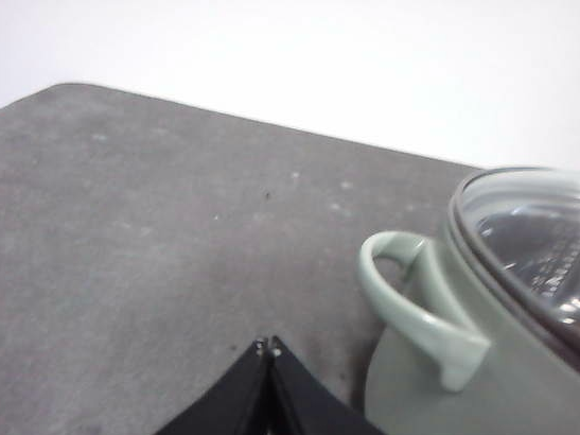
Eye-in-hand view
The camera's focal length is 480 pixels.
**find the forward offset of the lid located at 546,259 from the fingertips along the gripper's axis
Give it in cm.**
14.9 centimetres more.

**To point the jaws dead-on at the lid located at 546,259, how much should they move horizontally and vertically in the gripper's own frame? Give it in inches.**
It's 6.4 inches to the right and 1.2 inches down.

